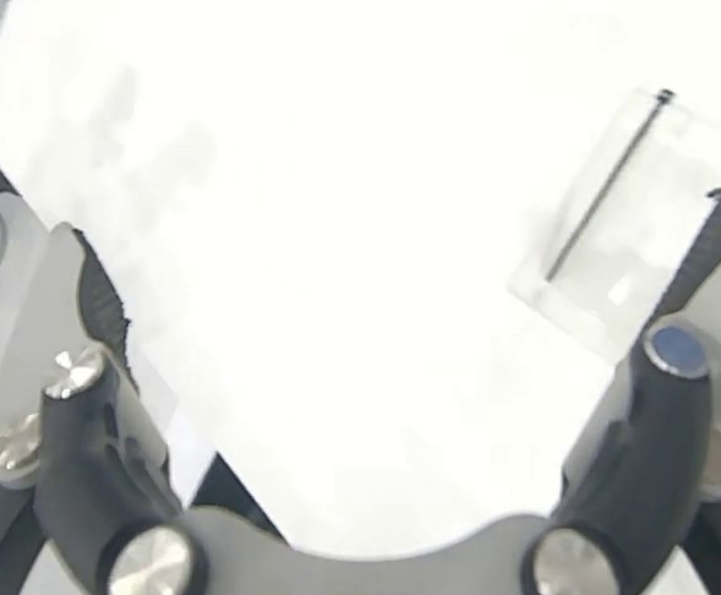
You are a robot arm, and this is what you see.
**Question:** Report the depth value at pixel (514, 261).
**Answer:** 262 mm.

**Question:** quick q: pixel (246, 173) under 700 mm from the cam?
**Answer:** Yes.

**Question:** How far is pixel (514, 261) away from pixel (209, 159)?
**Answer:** 232 mm.

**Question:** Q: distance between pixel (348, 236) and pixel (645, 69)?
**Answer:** 173 mm.

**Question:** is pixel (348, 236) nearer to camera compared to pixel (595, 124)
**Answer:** No.

